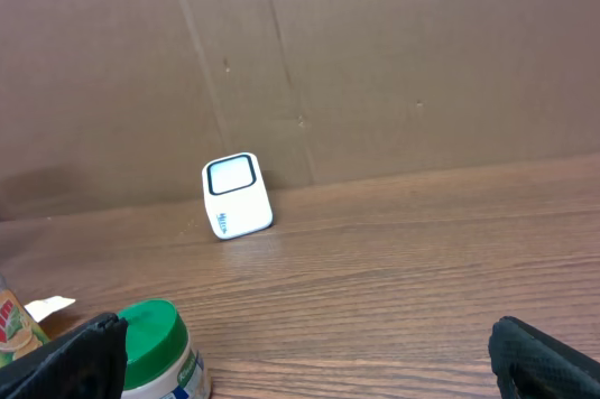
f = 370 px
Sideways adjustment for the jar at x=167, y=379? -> 10.7 centimeters to the left
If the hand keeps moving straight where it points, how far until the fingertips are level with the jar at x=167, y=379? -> 10.7 centimeters
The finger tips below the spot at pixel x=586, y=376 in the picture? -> no
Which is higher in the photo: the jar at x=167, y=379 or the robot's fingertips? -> the robot's fingertips
